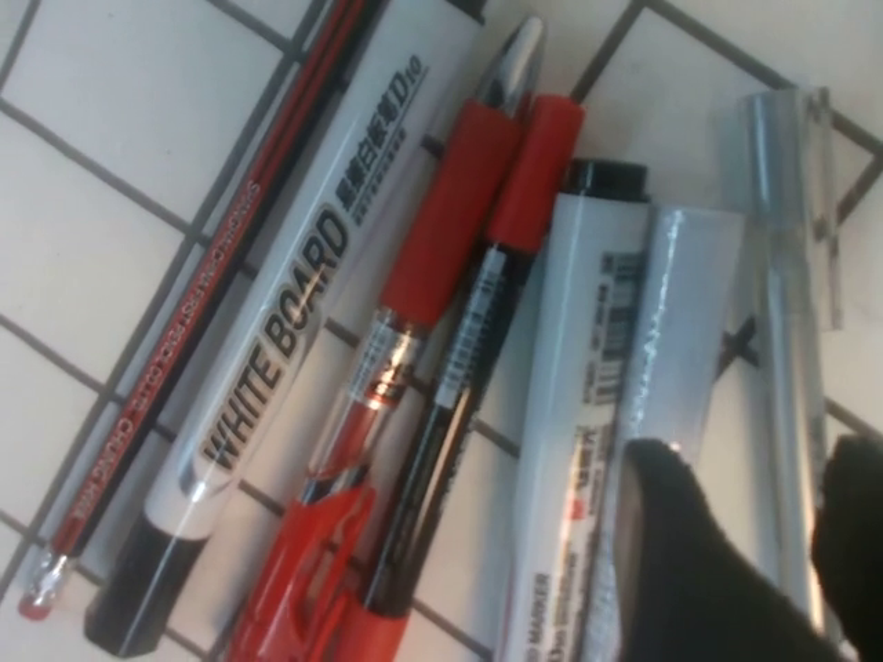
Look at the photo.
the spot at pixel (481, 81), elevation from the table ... 0 centimeters
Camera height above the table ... 16 centimeters
